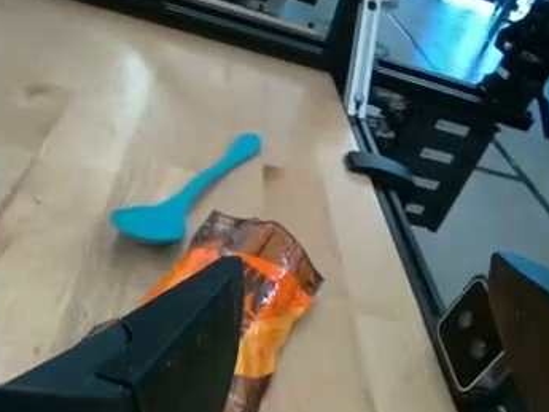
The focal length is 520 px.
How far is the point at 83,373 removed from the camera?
6.3cm

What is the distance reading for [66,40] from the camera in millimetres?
456

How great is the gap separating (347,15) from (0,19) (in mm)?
342

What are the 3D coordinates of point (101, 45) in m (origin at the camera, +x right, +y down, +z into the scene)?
(-0.156, -0.145, 0.469)

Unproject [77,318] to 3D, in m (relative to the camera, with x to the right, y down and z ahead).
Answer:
(-0.084, 0.048, 0.228)

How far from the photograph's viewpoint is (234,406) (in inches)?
8.26

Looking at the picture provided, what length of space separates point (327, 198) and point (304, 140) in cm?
8.3

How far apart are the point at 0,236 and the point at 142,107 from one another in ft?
0.566

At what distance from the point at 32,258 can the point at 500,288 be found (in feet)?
0.711

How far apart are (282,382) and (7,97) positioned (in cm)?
26.7

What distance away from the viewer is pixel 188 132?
15.25 inches

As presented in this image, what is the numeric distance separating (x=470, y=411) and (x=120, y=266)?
7.22 inches

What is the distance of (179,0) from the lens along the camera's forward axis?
581mm

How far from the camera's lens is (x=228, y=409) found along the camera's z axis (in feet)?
0.684

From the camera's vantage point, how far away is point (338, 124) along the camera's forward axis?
0.484 m

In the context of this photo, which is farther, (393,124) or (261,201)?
(393,124)

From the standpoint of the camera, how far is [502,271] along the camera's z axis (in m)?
0.097

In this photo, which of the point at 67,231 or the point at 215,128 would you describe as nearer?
the point at 67,231

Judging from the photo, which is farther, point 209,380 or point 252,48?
point 252,48

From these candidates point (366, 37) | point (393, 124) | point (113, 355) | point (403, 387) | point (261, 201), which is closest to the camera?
point (113, 355)

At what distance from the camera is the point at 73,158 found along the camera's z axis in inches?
12.68

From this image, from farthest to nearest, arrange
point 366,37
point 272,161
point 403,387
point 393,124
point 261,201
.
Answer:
point 393,124
point 366,37
point 272,161
point 261,201
point 403,387

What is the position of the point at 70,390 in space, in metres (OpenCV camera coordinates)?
(-0.022, 0.020, 0.059)
